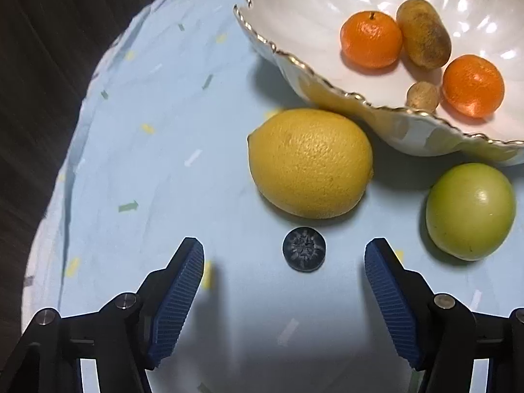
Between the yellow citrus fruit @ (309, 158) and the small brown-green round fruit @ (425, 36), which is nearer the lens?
yellow citrus fruit

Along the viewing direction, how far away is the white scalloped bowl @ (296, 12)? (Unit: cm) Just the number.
22.9

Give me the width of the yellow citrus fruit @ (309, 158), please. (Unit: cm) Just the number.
5.6

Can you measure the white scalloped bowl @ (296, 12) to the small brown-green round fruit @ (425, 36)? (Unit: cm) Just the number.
11.3

